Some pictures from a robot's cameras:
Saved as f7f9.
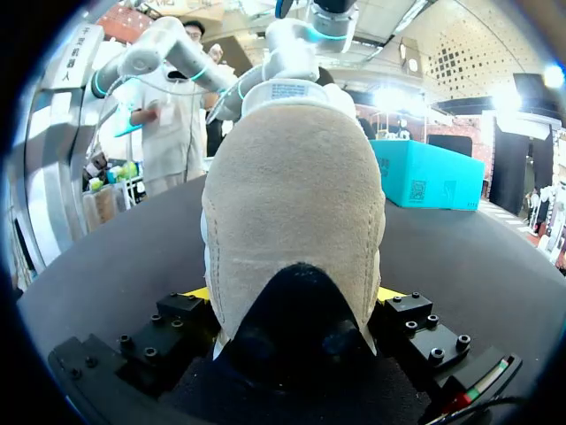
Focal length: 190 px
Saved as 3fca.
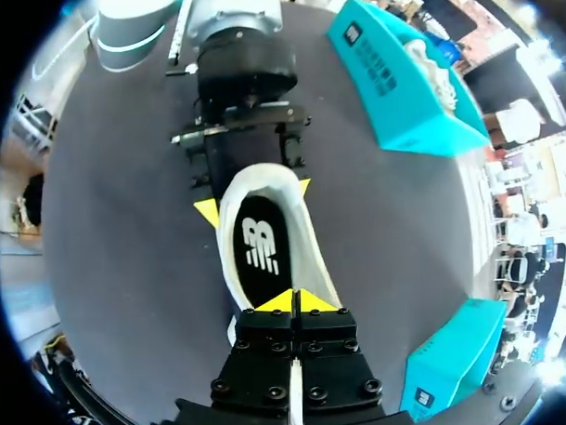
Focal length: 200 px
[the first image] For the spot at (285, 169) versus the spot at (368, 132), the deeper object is the spot at (368, 132).
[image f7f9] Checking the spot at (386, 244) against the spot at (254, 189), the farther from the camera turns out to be the spot at (386, 244).
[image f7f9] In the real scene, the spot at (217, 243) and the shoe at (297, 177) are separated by 3.8 centimetres, point to point.
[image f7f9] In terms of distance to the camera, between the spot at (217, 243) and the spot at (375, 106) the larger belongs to the spot at (375, 106).
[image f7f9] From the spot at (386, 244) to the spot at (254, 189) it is 19.8 centimetres.
